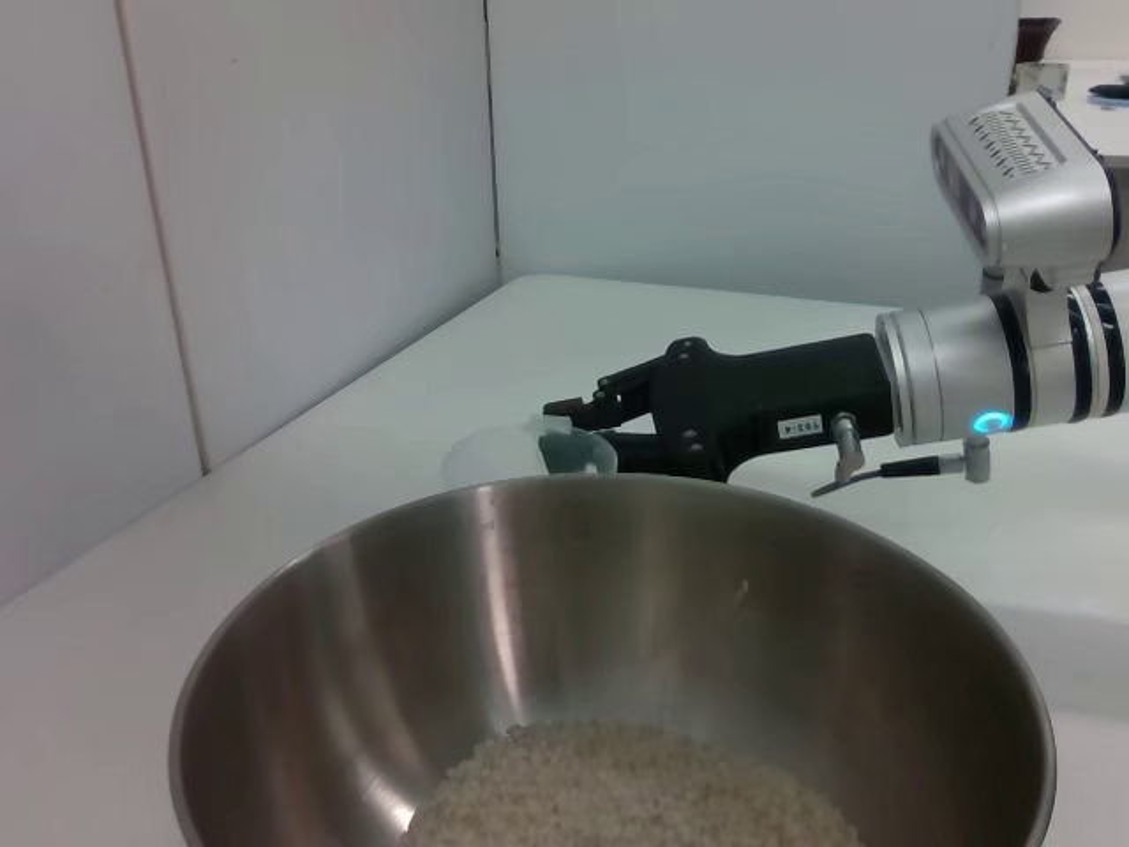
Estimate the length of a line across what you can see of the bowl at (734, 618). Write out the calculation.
True size ≈ 21.6 cm
Opposite edges: (198, 661), (1022, 661)
Apparent size = 1022 − 198 = 824 px
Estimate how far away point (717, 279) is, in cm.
87.8
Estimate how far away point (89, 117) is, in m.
0.484
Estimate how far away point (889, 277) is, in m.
0.843
